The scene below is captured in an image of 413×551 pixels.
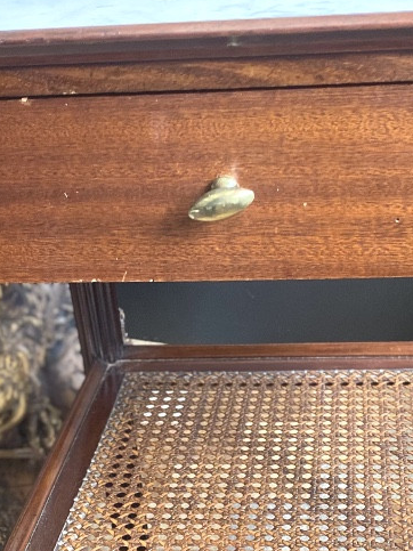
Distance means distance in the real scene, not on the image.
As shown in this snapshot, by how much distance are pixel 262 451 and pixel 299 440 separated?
0.12 ft

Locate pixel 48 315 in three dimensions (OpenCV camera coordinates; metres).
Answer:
(-0.20, 0.05, 1.29)

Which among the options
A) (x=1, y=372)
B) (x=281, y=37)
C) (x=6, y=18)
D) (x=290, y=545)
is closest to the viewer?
(x=281, y=37)

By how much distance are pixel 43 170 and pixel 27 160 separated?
0.01m

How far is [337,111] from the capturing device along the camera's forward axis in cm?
56

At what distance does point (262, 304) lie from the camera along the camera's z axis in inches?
47.0

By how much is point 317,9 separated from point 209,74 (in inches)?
2.8

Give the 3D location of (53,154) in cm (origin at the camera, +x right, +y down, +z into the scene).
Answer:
(-9, -7, 59)

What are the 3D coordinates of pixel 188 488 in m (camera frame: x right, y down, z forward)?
(-0.02, 0.19, 0.86)

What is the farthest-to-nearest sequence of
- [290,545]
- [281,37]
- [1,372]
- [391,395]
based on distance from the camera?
[1,372] → [391,395] → [290,545] → [281,37]

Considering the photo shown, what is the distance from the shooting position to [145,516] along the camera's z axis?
2.73 feet

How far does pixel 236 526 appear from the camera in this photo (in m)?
0.81

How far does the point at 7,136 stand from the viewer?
59cm

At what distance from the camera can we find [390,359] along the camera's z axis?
1.02m

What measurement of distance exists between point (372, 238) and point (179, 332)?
2.23ft

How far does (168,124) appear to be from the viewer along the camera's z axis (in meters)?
0.58

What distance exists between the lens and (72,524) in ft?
2.72

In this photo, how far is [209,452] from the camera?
2.98 ft

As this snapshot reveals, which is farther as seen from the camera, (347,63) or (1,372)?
(1,372)

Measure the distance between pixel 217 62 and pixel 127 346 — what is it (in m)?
0.57

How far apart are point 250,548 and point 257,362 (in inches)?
11.2

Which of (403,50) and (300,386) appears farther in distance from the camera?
(300,386)

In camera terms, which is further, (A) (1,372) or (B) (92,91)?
(A) (1,372)
